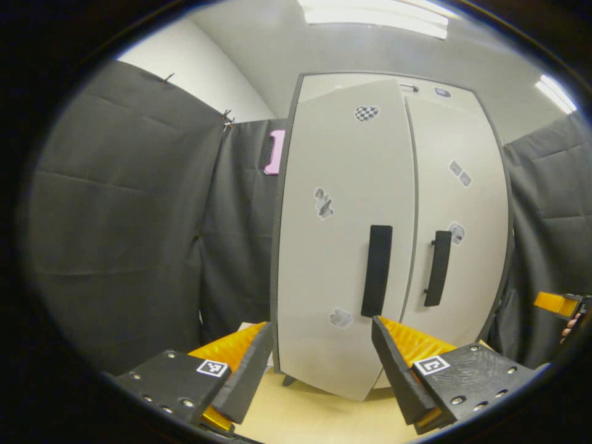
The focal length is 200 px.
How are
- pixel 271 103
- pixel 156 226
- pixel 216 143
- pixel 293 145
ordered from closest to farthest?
pixel 293 145 → pixel 156 226 → pixel 216 143 → pixel 271 103

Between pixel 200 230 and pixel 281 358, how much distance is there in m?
0.961

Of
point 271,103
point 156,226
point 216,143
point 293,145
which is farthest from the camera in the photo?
point 271,103

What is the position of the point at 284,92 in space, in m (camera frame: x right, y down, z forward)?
(-0.193, -1.818, 1.938)

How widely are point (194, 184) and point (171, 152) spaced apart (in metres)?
0.270

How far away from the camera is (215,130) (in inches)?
45.05

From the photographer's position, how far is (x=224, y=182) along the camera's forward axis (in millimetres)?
1112

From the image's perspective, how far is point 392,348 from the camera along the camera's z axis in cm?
8.4

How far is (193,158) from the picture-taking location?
3.324 feet

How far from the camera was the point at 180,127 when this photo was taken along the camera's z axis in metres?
0.881

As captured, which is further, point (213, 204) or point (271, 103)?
point (271, 103)

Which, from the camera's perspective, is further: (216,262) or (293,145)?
(216,262)

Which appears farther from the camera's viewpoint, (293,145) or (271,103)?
(271,103)

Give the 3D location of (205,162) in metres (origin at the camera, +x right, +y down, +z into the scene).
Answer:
(-0.578, -0.420, 1.094)

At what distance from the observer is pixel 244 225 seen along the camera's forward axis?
3.426 ft

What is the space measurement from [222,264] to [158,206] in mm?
510

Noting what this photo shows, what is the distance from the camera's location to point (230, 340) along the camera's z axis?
4.05 inches

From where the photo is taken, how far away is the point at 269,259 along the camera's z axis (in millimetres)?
986

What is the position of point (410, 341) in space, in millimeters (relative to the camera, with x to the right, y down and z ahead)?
(68, 85, 85)

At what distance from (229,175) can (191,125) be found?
0.463 metres

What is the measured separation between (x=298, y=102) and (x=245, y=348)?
21.54 inches

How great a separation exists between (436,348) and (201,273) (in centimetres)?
124.1

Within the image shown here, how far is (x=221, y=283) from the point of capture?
1037 mm
